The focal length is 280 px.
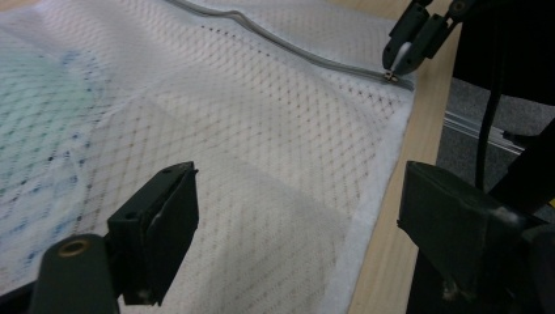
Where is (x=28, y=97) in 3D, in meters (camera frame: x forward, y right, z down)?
(0.141, -0.124, -0.030)

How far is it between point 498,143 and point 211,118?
1.333 metres

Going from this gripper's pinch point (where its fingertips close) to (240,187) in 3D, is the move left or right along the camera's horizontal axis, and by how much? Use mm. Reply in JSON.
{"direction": "left", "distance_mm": 29}

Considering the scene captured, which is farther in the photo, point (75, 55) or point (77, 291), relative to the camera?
point (75, 55)

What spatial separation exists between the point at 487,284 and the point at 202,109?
154 millimetres

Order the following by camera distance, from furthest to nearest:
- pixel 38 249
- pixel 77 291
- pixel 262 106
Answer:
pixel 262 106
pixel 38 249
pixel 77 291

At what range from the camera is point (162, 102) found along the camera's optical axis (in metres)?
0.171

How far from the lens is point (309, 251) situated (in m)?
0.131

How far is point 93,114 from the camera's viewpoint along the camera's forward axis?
156mm

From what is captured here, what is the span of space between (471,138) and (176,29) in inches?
48.46

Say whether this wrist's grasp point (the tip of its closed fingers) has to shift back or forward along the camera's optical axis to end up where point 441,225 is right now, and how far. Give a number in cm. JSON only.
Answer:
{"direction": "back", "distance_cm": 3.7}

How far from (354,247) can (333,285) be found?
21mm

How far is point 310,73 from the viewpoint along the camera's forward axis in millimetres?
193

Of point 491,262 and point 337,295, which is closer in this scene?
point 491,262

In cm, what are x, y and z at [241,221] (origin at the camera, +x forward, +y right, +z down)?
(13.7, -1.7, 3.2)

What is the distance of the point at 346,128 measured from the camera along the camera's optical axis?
17.4 centimetres

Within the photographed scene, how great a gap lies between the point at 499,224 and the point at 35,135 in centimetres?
18.1

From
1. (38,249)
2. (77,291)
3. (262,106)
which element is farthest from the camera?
(262,106)

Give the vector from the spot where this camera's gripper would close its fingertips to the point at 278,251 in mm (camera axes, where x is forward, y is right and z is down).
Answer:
(18, -10, 37)

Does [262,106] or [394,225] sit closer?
[394,225]

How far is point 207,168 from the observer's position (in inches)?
5.99

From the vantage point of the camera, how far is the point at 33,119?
13.7 centimetres

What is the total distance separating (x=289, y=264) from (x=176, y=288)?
0.163ft

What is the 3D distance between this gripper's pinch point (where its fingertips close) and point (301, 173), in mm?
44

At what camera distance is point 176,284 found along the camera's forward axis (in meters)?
0.119

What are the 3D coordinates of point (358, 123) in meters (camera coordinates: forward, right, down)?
(0.177, 0.051, -0.021)

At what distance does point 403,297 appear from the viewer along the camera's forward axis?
0.410 ft
